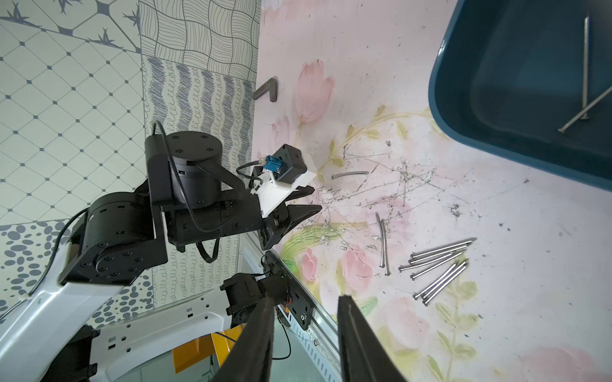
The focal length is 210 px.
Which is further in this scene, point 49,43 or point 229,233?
point 49,43

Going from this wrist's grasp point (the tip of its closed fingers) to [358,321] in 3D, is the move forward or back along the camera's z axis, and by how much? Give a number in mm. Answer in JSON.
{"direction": "back", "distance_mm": 17}

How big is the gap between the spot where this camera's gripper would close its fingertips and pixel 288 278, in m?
0.443

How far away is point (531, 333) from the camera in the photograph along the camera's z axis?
0.644 ft

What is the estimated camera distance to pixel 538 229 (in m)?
0.188

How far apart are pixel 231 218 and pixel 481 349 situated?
0.308 m

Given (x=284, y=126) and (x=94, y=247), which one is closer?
(x=94, y=247)

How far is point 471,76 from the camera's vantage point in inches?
8.13

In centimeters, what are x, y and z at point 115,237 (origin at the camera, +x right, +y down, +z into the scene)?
(-18.1, 4.6, 20.7)

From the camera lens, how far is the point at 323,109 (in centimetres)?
39.0

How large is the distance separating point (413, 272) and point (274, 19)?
0.552m

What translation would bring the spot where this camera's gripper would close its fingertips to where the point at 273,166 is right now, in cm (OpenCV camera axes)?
(-3.3, -7.1, 13.8)

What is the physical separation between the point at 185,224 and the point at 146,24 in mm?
472

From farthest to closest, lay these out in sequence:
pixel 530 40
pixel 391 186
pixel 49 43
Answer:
pixel 49 43 → pixel 391 186 → pixel 530 40

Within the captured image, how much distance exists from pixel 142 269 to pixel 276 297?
31.9 cm

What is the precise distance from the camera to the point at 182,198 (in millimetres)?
226

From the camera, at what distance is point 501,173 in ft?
0.674

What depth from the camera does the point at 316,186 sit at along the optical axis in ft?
1.381

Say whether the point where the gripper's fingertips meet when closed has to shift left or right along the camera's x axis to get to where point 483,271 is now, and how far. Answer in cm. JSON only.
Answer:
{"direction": "right", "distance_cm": 18.6}

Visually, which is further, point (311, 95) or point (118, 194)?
point (311, 95)

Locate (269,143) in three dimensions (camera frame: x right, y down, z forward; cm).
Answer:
(-8.8, -10.4, 55.8)

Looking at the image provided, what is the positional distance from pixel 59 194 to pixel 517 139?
2.527ft

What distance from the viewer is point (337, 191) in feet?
1.236

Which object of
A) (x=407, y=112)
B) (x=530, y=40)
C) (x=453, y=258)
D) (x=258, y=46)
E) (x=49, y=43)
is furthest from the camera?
(x=258, y=46)

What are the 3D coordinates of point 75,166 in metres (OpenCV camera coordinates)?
(-0.495, -0.040, 0.466)

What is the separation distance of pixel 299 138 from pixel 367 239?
238mm

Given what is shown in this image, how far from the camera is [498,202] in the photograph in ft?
0.683
